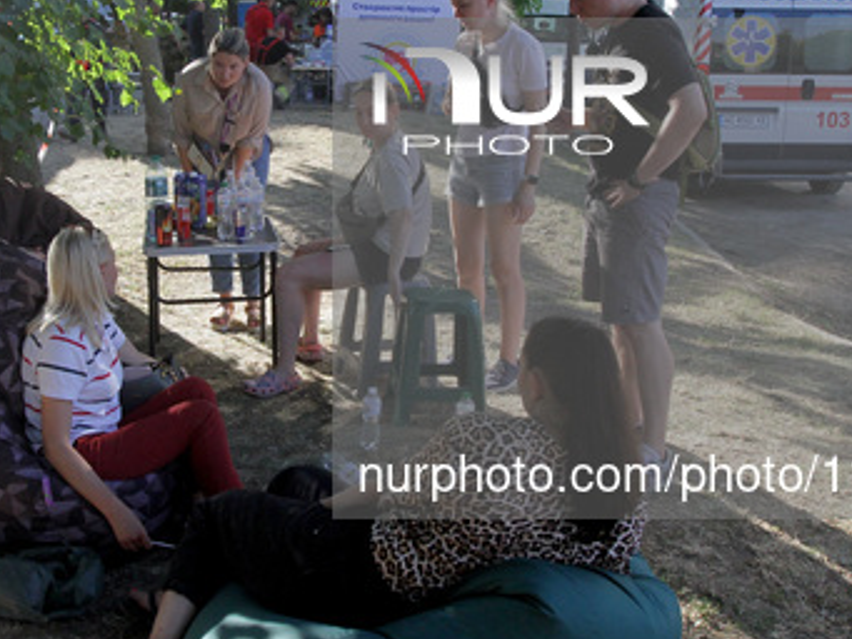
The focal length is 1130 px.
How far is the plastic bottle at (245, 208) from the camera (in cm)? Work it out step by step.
Endpoints: (247, 167), (248, 239)
True span: about 35.7 cm
Span in the image = sqrt((248 - 247)^2 + (239 - 167)^2) = 72 px
Depth = focal length * true span / span in the image = 1130 * 35.7 / 72 = 560.3 cm
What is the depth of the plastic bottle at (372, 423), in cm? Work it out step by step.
Endpoints: (372, 386), (369, 452)
True span: about 24.1 cm
Span in the image = sqrt((372 - 369)^2 + (452 - 386)^2) = 66 px
Depth = focal length * true span / span in the image = 1130 * 24.1 / 66 = 412.6 cm
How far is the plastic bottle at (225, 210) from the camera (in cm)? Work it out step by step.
Endpoints: (225, 178), (225, 242)
True span: about 31.5 cm
Span in the image = 242 - 178 = 64 px
Depth = focal length * true span / span in the image = 1130 * 31.5 / 64 = 556.2 cm
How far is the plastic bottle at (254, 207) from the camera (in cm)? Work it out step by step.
Endpoints: (251, 167), (258, 235)
True span: about 34.8 cm
Span in the image = sqrt((258 - 251)^2 + (235 - 167)^2) = 68 px
Depth = focal length * true span / span in the image = 1130 * 34.8 / 68 = 578.3 cm
